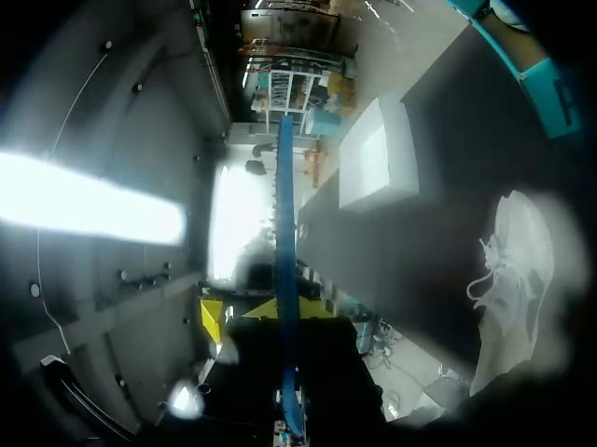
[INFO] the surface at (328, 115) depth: 129.1 in.
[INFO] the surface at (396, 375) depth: 46.4 in.
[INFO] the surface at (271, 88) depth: 116.2 in.
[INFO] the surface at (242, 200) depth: 178.8 in.
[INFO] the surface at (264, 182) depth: 181.8 in.
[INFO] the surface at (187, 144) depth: 132.2 in.
